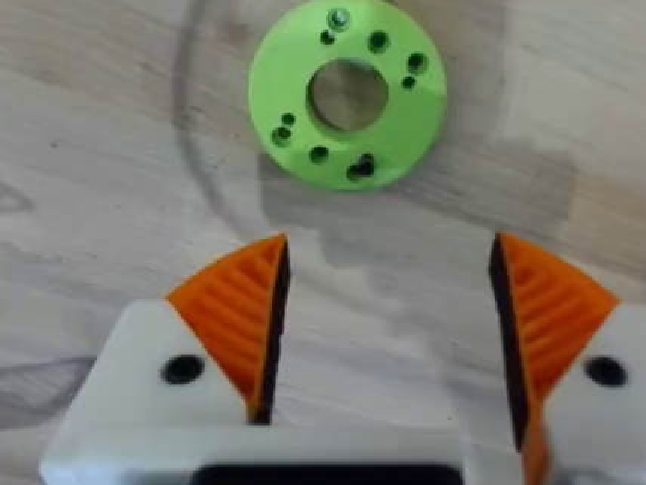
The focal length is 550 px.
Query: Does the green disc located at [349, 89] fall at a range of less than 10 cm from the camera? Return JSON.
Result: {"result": false}
